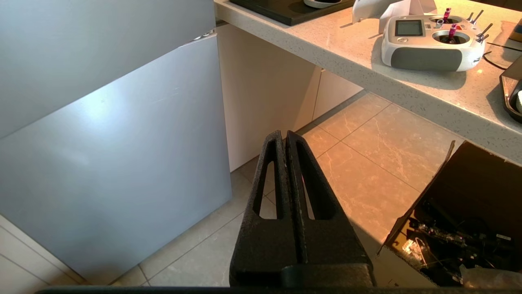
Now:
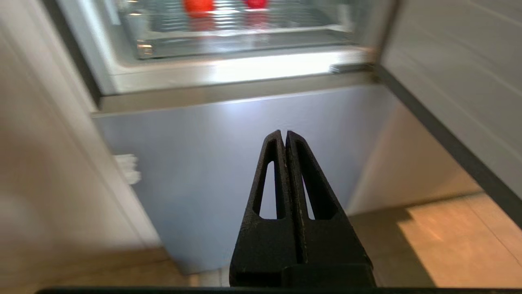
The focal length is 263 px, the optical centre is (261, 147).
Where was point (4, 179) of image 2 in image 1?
out of view
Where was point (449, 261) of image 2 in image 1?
[384, 213]
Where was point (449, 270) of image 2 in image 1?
[385, 221]
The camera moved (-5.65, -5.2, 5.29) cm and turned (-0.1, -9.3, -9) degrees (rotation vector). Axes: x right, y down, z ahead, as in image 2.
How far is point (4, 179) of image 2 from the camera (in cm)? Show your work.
Same point in image 1: out of view, so can't triangulate
Estimated depth ~ 57.0 cm
